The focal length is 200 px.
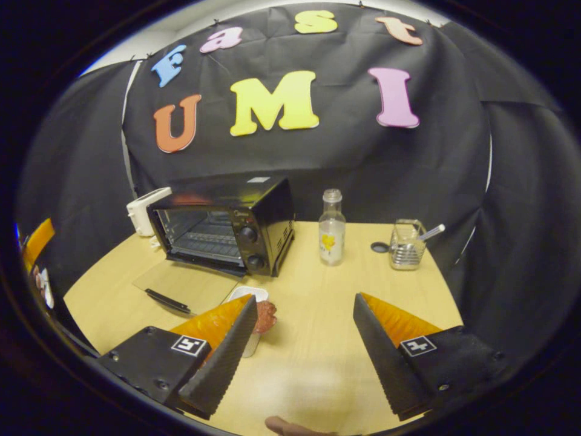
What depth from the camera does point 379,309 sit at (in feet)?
0.35

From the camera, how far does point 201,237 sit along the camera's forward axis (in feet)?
1.85

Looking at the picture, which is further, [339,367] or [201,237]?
[201,237]

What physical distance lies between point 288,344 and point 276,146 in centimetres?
69.8

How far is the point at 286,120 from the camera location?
25.32 inches

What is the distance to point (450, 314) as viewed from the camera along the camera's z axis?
0.794ft

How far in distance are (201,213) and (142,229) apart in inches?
12.76

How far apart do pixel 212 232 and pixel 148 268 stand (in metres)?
0.27

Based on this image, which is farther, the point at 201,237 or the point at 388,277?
the point at 201,237

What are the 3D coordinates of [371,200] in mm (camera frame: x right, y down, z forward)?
(302, -75, 683)

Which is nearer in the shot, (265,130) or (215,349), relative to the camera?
(215,349)

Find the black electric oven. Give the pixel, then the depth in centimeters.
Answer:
(223, 227), 61.9 centimeters

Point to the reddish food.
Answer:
(265, 314)

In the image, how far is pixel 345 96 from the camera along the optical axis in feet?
1.80

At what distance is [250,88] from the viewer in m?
0.61

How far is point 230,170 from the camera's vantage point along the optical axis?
0.78 metres

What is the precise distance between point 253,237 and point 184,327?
285 mm

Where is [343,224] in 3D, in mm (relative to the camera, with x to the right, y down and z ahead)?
(121, 16, 432)

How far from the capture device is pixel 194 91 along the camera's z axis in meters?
0.61
